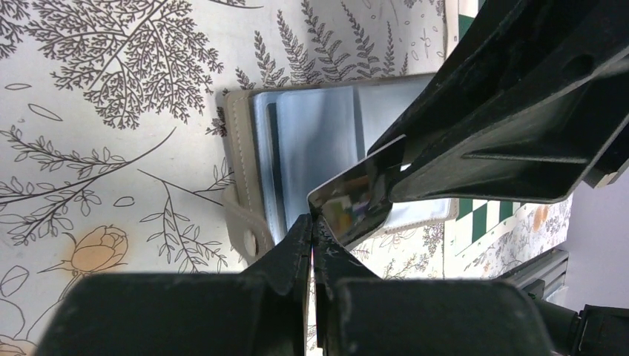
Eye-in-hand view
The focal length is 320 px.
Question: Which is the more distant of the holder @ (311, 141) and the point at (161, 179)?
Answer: The holder @ (311, 141) is the more distant one.

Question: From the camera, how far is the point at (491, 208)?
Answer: I'd say 36.3 centimetres.

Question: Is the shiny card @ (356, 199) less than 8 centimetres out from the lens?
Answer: no

